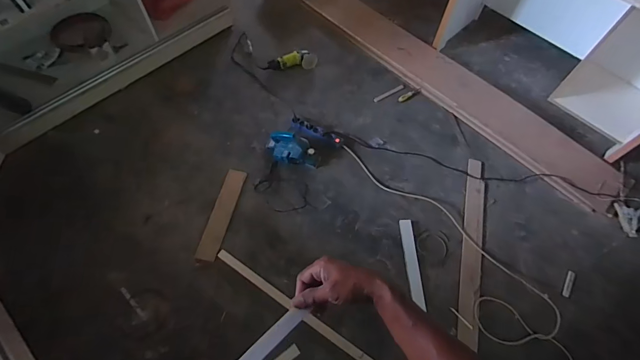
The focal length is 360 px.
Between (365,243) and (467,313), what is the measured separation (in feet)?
1.709

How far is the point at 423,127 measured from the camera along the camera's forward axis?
1.936 m

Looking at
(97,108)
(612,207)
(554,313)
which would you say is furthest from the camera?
(97,108)

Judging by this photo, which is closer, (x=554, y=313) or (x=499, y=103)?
(x=554, y=313)

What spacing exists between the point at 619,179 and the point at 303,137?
158.6 centimetres

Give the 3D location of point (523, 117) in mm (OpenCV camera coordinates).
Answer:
(1051, -322, 1833)

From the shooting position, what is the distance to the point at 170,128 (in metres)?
1.908

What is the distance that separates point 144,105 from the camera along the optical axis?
1.989 meters

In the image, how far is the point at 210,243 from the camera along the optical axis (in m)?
1.589

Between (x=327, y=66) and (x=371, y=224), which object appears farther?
(x=327, y=66)

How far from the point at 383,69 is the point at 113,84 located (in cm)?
154.6

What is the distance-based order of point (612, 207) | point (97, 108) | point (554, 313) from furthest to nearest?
point (97, 108)
point (612, 207)
point (554, 313)

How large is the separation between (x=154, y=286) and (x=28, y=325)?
48.5 centimetres

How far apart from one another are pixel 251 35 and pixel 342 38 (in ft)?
1.865

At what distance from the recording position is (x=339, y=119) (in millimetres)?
1924

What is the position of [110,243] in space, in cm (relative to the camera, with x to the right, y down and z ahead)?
(-93.6, 28.6, 159.3)

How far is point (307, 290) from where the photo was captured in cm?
54.3

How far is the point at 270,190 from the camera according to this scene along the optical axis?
1.702m

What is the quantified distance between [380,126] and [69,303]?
164.3cm

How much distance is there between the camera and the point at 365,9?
240.2 cm

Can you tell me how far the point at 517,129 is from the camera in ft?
6.143

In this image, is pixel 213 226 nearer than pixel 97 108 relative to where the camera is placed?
Yes

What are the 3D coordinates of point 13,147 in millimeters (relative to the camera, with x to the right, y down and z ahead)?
(-1510, -161, 1752)
